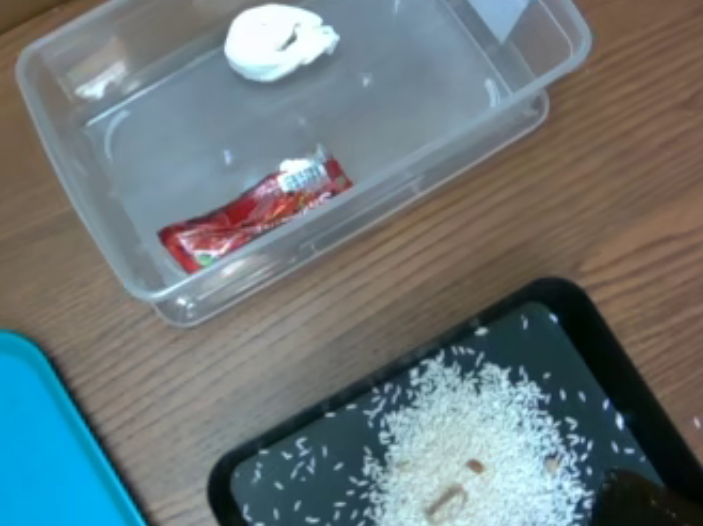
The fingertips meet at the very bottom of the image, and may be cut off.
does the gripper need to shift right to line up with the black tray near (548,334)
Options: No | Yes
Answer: Yes
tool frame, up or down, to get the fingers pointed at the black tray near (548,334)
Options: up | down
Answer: down
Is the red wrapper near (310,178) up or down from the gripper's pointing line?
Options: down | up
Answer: down
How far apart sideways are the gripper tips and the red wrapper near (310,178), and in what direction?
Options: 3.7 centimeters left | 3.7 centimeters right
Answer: 3.7 centimeters right
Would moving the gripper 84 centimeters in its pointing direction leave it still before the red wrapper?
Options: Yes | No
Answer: No
